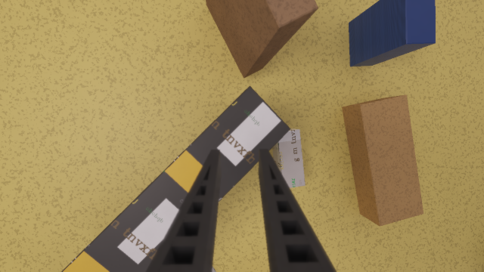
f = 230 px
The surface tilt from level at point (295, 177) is 0 deg.
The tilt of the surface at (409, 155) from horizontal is 0 deg.
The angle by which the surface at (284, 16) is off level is 0 deg.
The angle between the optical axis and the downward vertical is 8 deg.
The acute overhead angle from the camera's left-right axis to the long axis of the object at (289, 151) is 83 deg.
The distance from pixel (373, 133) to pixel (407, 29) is 11.5 centimeters.
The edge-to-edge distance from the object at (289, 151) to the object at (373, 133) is 7.6 centimeters.
